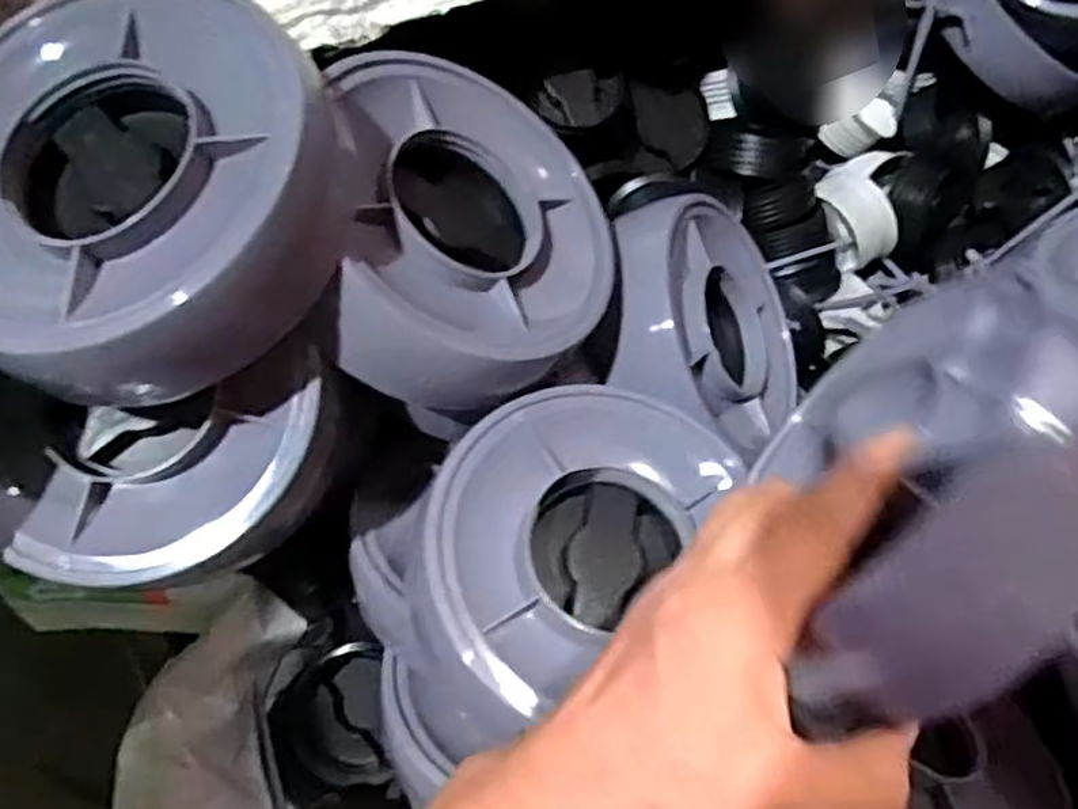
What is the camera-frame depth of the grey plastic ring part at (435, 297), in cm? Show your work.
Opposite edges: (446, 60), (446, 411)
Actual span across the line of sight ≈ 15.7 cm
Apparent span = 411 - 60 = 351 px
Focal length ≈ 830 px
Distance = focal length · actual span / apparent span = 830 · 15.7 / 351 = 37.1 cm
